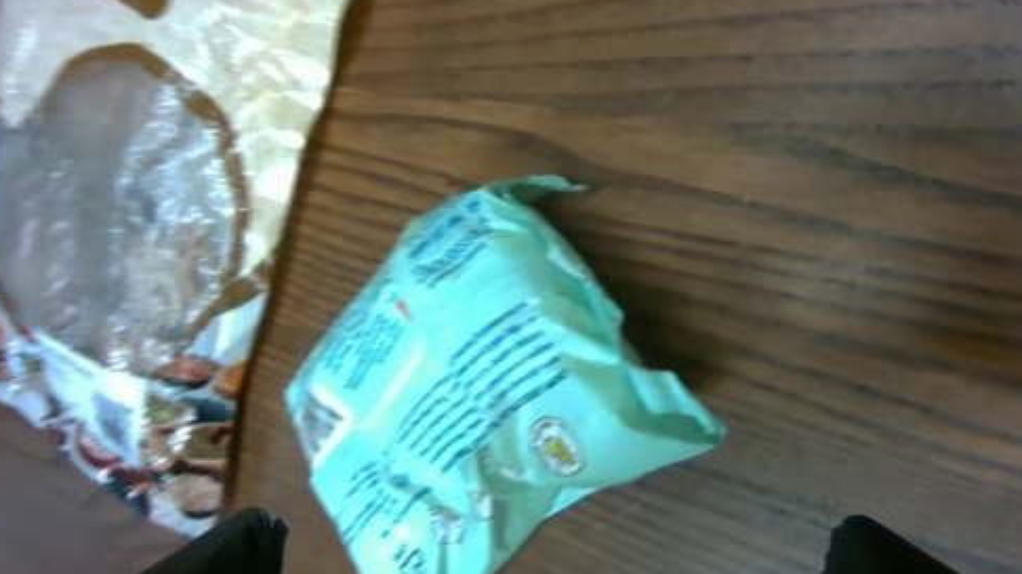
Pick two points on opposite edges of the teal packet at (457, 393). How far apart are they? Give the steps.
Physical span ≈ 6.6 cm
Endpoints: (377, 272), (541, 521)
Span in the image = √((541 − 377)² + (521 − 272)²) = 298 px
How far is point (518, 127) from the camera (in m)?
0.165
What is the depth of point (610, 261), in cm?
15.7
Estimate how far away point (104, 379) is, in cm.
20.9
